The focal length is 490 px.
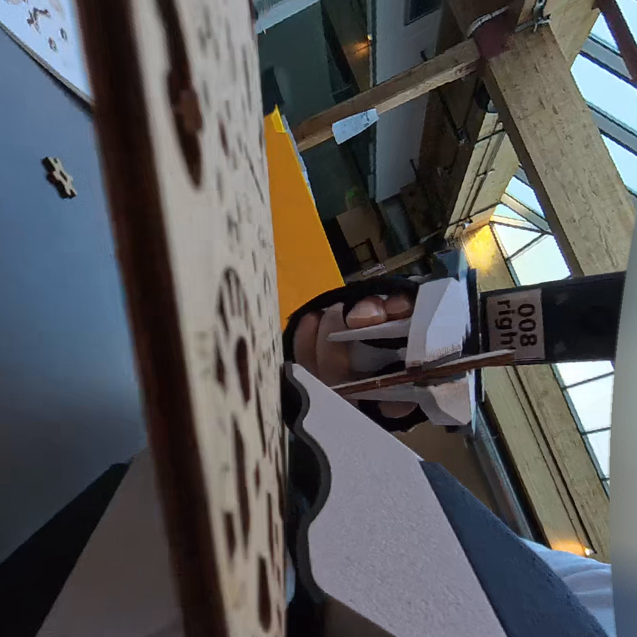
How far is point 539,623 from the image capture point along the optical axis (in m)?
0.062

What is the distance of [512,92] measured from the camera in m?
4.888

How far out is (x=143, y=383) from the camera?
3.7cm

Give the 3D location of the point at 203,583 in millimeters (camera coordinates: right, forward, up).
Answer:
(-10, 36, -22)

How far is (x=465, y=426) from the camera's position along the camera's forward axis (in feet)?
0.730

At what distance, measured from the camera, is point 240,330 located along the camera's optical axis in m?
0.061

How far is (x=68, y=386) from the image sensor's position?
140 mm

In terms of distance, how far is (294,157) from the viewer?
595 millimetres

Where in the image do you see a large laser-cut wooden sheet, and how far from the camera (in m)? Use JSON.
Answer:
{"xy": [204, 272], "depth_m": 0.046}

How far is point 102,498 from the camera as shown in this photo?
8.0cm
